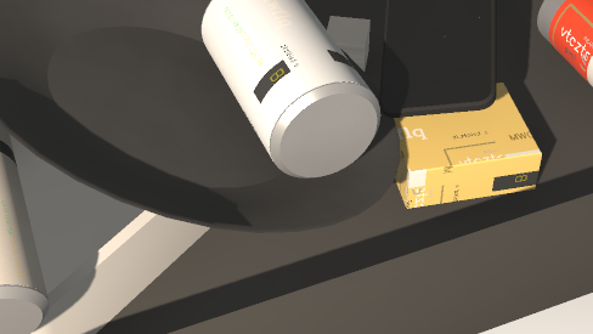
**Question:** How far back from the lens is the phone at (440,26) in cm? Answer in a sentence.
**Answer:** It's about 68.3 cm away.

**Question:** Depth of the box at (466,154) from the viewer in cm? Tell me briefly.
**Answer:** About 65.1 cm from the camera.

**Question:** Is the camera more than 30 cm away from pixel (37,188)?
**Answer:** yes

